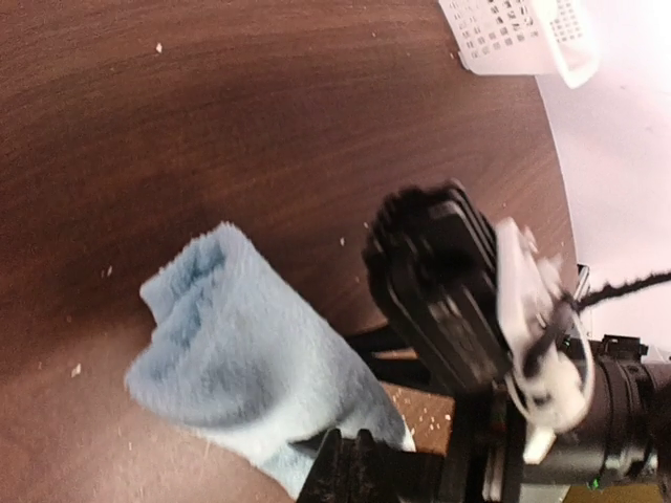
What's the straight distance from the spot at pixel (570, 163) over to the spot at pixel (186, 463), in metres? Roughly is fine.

0.64 meters

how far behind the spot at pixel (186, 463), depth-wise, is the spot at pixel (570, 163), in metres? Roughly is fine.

0.35 meters

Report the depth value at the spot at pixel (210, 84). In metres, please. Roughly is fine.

0.16 meters

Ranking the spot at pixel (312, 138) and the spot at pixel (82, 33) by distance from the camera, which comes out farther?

The spot at pixel (312, 138)

